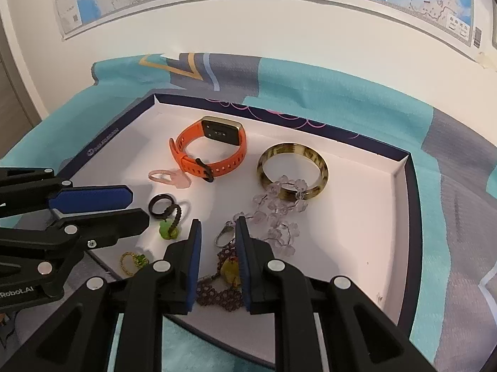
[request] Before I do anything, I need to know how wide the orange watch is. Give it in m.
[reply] Just about 0.067 meters.
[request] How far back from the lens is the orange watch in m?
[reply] It's about 0.205 meters away.
